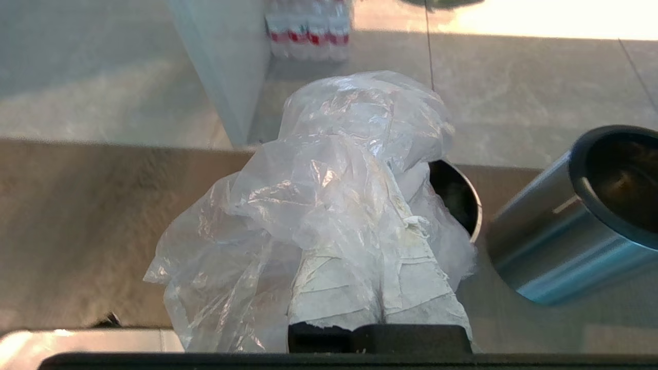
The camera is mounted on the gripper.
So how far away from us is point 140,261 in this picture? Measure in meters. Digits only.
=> 0.757
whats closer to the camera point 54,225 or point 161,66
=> point 54,225
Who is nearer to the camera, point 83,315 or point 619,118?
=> point 83,315
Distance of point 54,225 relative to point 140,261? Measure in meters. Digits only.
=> 0.258
